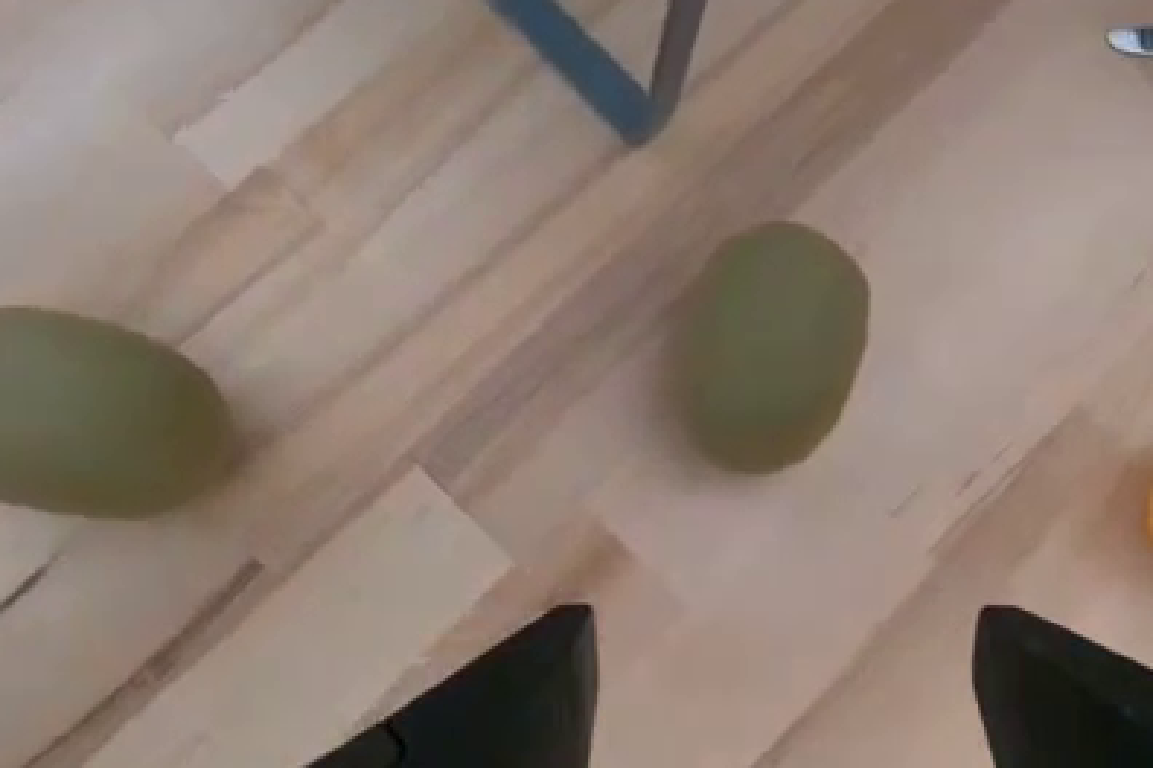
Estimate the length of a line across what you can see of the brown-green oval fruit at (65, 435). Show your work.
Actual size ≈ 4.9 cm
Edge pixels: (50, 511), (89, 317)
Size in the image = √((89 − 50)² + (511 − 317)²) = 198 px
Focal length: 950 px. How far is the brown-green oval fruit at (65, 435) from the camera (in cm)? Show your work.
Distance = focal length × actual size ÷ size in the image = 950 × 4.9 ÷ 198 = 23.5 cm
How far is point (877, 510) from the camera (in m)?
0.296
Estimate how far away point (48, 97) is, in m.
0.273
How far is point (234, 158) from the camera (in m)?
0.278
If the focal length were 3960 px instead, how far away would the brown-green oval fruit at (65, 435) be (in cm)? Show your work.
Distance = focal length × actual size ÷ size in the image = 3960 × 4.9 ÷ 198 = 98.0 cm
